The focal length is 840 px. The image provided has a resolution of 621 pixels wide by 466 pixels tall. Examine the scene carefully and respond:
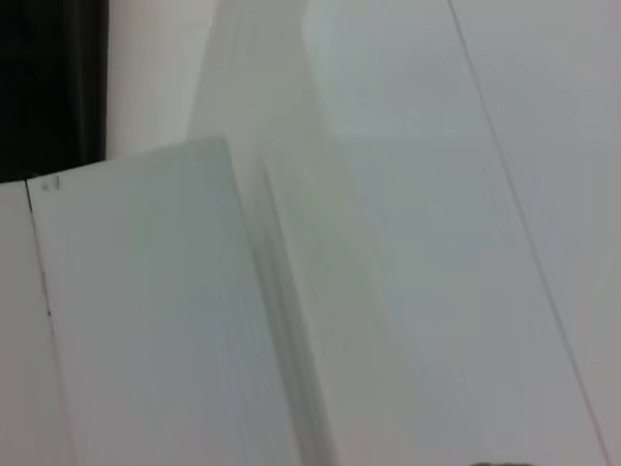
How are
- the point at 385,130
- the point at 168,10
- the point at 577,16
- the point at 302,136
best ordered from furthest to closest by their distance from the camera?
the point at 168,10 → the point at 302,136 → the point at 385,130 → the point at 577,16

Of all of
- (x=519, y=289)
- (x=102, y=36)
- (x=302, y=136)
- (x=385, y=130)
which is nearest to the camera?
(x=519, y=289)

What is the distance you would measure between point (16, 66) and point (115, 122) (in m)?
0.71

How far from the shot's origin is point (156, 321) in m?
1.38

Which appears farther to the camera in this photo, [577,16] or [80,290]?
[80,290]

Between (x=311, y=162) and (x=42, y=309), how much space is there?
541 millimetres

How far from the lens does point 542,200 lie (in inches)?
26.09

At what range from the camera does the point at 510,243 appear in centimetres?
71.8

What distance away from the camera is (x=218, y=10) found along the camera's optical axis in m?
1.48

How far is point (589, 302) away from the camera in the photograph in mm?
630

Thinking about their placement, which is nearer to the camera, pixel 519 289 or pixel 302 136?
pixel 519 289

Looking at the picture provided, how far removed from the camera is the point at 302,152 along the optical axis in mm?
1195

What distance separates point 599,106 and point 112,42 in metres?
2.22

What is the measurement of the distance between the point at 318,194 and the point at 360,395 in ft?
0.92

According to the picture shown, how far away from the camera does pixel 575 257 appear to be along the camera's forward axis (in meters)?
0.64

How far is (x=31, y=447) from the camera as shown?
4.368 ft

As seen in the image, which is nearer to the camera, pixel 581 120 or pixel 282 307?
pixel 581 120

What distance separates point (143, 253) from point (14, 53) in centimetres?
214.7

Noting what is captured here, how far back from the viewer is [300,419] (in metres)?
1.35

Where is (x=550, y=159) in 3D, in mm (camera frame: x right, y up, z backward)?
(182, 56, -643)

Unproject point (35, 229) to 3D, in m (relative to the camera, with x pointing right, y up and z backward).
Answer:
(-0.462, 0.006, -1.427)

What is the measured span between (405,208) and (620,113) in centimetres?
35.8

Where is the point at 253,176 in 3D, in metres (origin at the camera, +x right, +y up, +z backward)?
(-0.099, 0.098, -1.465)
